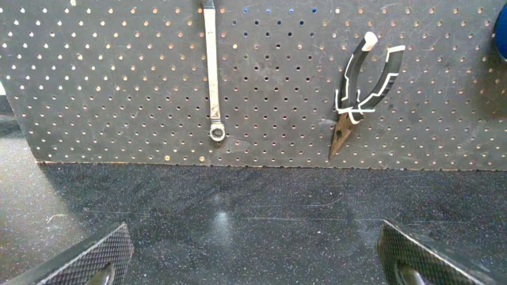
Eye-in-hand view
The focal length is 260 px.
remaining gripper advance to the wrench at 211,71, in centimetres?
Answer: 25
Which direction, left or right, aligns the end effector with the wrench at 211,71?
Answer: left
